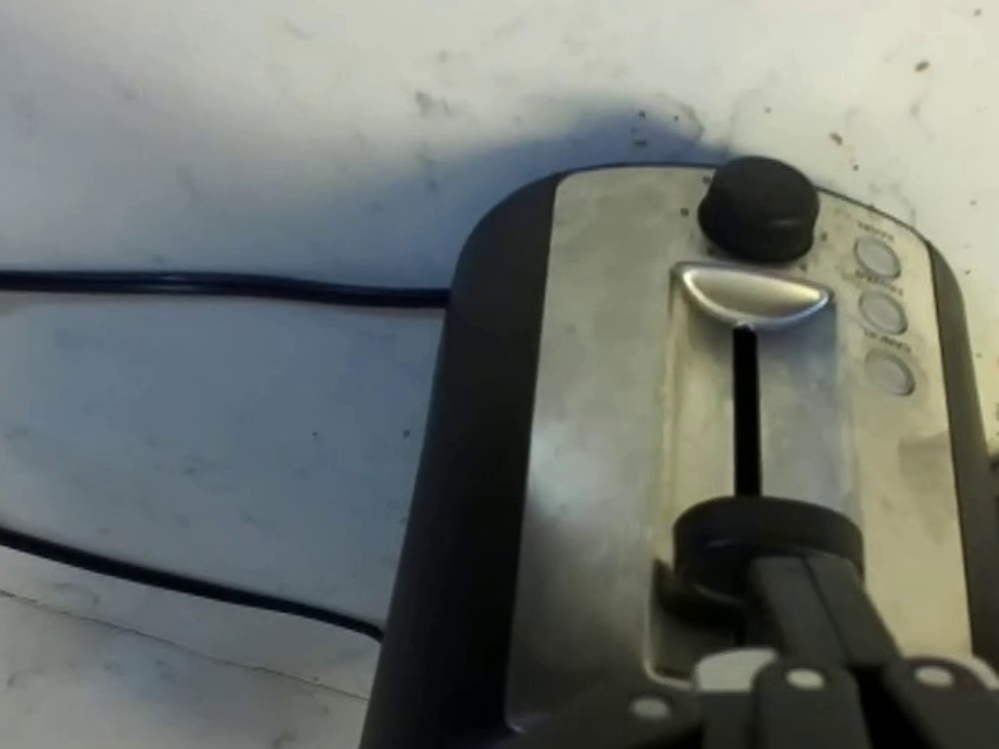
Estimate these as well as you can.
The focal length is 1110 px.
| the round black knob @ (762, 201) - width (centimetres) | 2.7 |
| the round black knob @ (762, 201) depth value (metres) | 0.255 |
